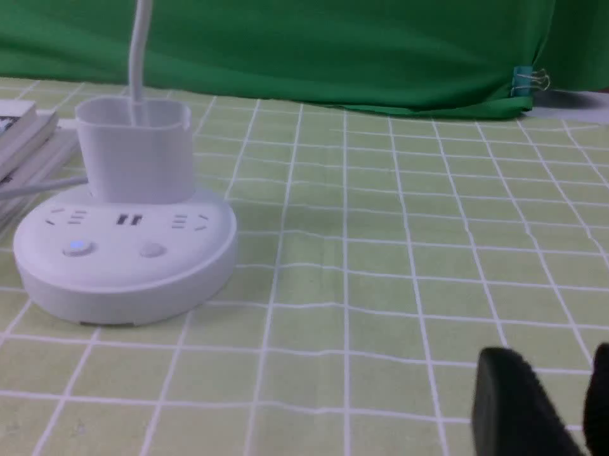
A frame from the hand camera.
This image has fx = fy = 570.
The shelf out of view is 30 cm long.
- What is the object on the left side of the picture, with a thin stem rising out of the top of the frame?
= It looks like the white base of a desk lamp, with a holder section and round buttons on it.
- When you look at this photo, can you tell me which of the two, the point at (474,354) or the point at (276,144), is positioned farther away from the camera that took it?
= point at (276,144)
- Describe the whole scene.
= A white device with a rounded base, a cup-like holder and a thin upright stem stands on a pale green surface with a white grid. Green fabric hangs along the back, with a binder clip near its right end. Dark gripper fingers show in the lower right corner.
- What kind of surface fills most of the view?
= It is a flat, pale greenish surface marked with a grid of white lines.
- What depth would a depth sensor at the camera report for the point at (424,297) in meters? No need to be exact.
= 0.36
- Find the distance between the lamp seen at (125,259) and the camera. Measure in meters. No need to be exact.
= 0.34
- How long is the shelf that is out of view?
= 30 cm
